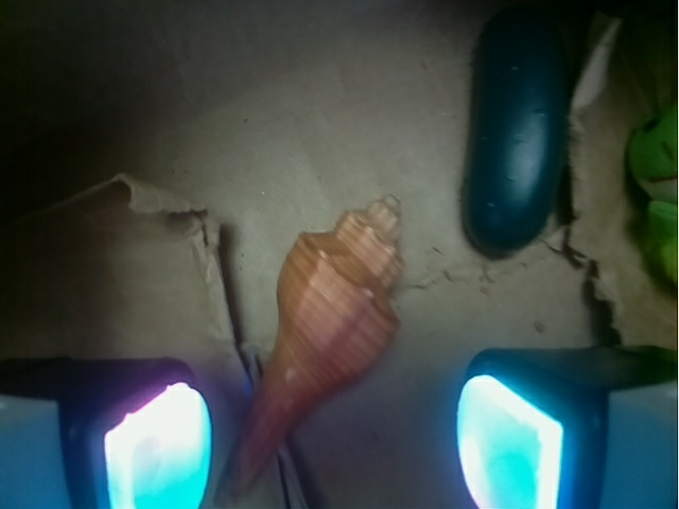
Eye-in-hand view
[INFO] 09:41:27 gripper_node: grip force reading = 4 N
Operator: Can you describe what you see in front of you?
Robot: I see a spiral seashell in the middle of a torn, papery surface, with a smooth, elongated dark teal object at the upper right and something bright green at the right edge. My two gripper fingers reach in from the bottom corners, with glowing bluish-white tips. The lighting is dim, especially toward the upper left.
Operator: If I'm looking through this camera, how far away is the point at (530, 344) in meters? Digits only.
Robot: 0.107
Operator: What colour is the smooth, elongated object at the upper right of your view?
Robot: It is a dark teal, or blue-green.
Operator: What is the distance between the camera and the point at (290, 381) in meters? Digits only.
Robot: 0.090
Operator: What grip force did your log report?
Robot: The log reported a grip force of 4 N.
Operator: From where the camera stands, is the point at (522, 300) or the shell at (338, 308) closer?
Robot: shell at (338, 308)
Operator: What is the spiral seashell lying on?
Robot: The seashell is lying on a dull, torn surface that looks like cardboard or heavy paper.
